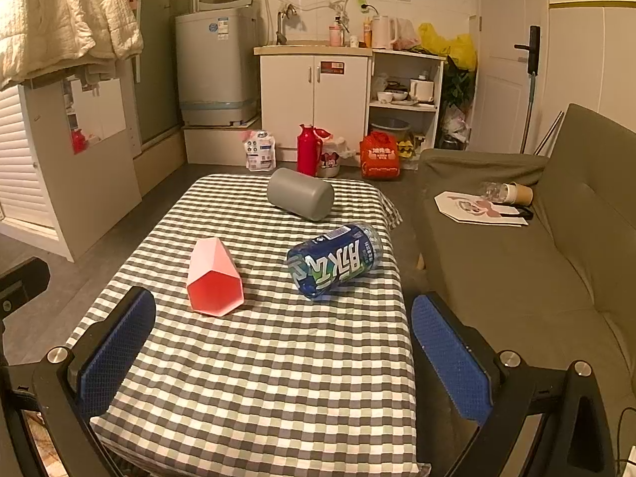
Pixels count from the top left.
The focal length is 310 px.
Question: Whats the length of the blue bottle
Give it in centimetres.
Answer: 12

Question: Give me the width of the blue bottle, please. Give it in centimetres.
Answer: 6

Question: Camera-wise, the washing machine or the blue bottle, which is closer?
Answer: blue bottle

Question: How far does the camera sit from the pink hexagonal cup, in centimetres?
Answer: 33

